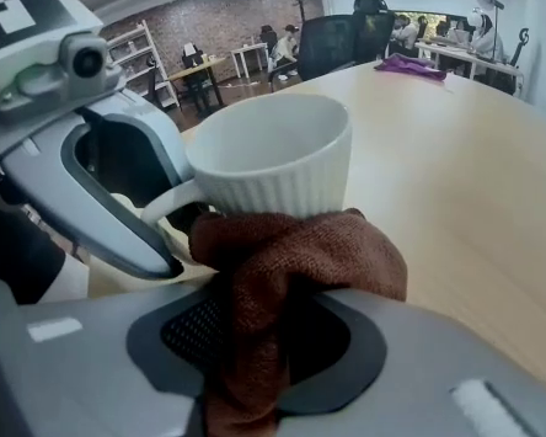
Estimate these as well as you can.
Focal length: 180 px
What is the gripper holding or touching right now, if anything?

The gripper is holding a brown cloth.

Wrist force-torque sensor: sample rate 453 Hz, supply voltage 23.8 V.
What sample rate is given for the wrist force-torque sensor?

The sample rate is 453 Hz.

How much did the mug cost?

Can't tell from a photo.

What's the camera's distance to the surface at (303,49)? A rough figure will do.

About 1.07 m

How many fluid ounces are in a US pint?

16 fluid ounces

From the camera, how far is the mug at (272,158)? A rough figure will do.

About 0.13 m

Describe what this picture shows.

A gripper holds a brown cloth against a white ribbed mug above a light wooden table, with chairs, desks and people in a room behind.

